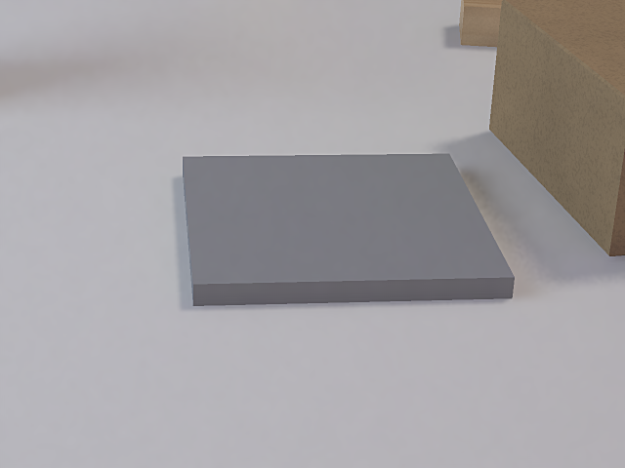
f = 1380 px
the tile at (337, 231) / pixel (543, 108) distance ... 10.3cm
camera range to pixel (460, 376) ... 39.4cm
depth reading for pixel (443, 383) ... 39.1cm
distance pixel (443, 383) to pixel (474, 21) ... 31.1cm
